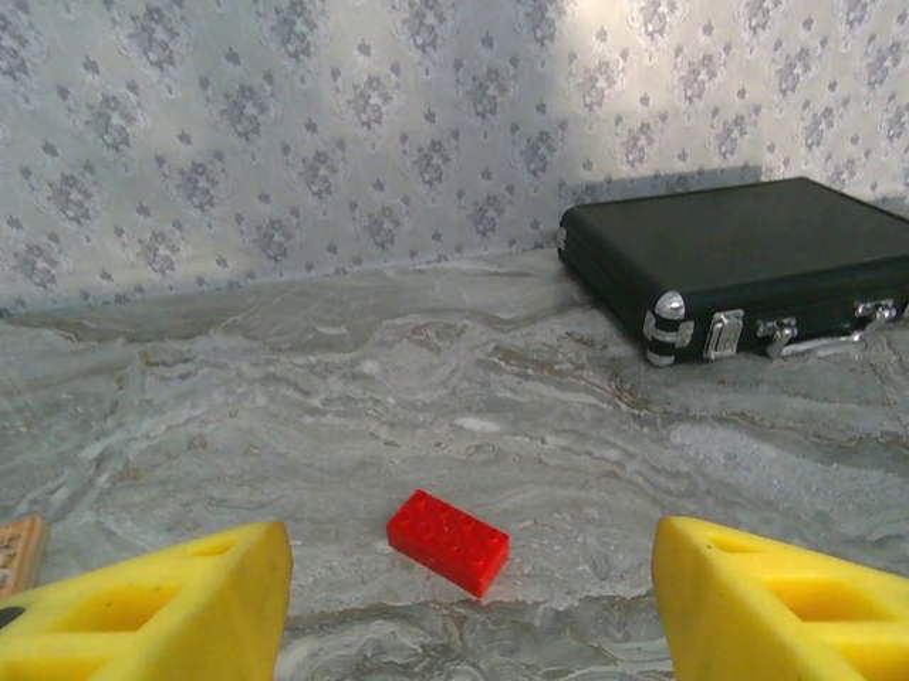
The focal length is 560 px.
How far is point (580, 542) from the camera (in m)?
0.323
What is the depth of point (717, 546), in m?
0.078
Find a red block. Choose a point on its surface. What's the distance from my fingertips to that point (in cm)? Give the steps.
Where the fingertips would meet: at (469, 550), depth ~ 9.3 cm
Red block: at (448, 539), depth ~ 30.2 cm
Ahead = object depth - fingertip depth = 30.2 - 9.3 = 20.9 cm
Right of the fingertips ~ -0.9 cm
Down from the fingertips ~ 7.3 cm
Straight-line distance = sqrt(ahead**2 + right**2 + down**2) = sqrt(20.9**2 + (-0.9)**2 + 7.3**2) = 22.2 cm
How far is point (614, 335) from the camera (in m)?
0.489
